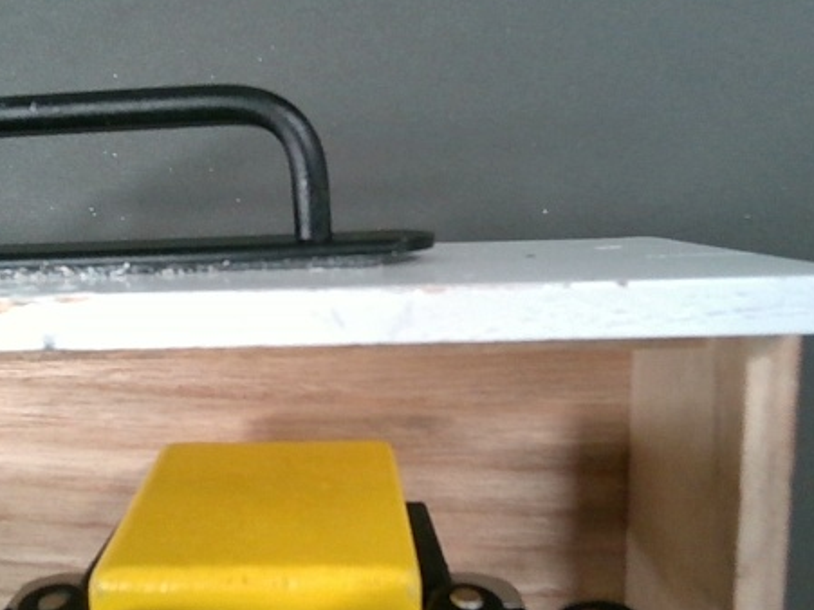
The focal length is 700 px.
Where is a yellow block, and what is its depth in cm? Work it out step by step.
Position in the image: (255, 585)
Edge pixels: (89, 586), (419, 586)
Span in the image = 419 - 89 = 330 px
Real span: about 4.8 cm
Depth = focal length * real span / span in the image = 700 * 4.8 / 330 = 10.2 cm
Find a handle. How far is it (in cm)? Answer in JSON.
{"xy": [215, 103], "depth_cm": 13.7}
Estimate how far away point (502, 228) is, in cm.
28.4
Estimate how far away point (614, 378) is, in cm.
18.4
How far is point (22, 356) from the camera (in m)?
0.191
